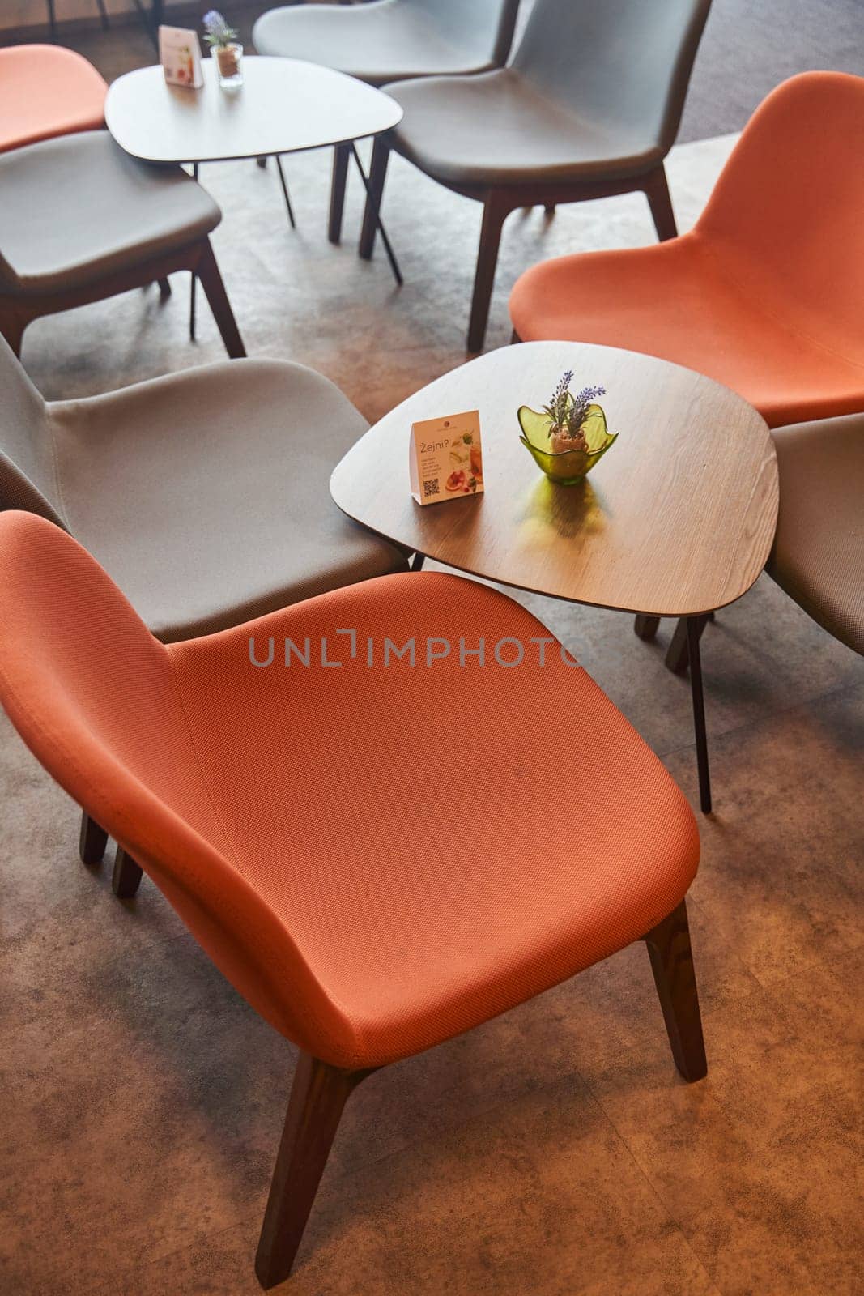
The physical length of the white table top at (242, 112) comes to roughly 0.55 metres.
Of the round-edged coffee table at (595, 525) and the chair wooden leg at (302, 1161), the lower depth value goes to the chair wooden leg.
Straight-line distance, the chair wooden leg at (302, 1161) to the green glass bowl at (566, 458): 0.94 metres.
Looking through the camera, the tent card with qr code at (446, 458) is about 2.13 metres away.
Between the white table top at (242, 112) and the chair seat cushion at (430, 810), the one closer to the camera is the chair seat cushion.
From the image, the width of the tent card with qr code at (446, 458) is estimated at 0.10 metres.
